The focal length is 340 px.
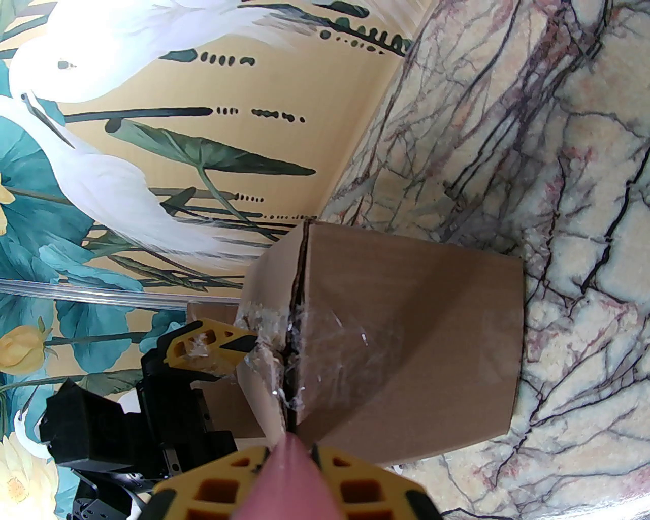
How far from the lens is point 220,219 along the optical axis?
66.8 cm

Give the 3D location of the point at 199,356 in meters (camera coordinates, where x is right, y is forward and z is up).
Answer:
(-0.061, 0.213, -0.061)

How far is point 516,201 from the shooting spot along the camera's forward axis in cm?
21.4

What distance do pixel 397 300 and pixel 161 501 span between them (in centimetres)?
14.1

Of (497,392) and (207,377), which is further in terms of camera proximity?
(207,377)

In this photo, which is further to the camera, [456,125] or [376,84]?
[376,84]

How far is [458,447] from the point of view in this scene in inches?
6.74

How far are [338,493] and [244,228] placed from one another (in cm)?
66.0

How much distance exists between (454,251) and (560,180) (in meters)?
0.104

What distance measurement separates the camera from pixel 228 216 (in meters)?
0.663

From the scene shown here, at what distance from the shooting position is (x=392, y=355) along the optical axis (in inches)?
6.35

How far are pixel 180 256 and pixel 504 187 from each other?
0.694 metres

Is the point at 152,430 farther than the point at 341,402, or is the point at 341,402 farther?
the point at 152,430

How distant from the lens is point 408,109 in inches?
14.17

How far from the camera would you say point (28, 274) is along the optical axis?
76.4 cm

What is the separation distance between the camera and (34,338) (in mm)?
749

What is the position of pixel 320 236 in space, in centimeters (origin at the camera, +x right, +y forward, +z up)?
(1.3, 16.1, 1.2)

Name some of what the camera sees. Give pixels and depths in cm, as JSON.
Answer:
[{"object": "knife", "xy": [289, 477], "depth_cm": 6.6}, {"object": "box", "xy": [406, 346], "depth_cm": 16.4}]
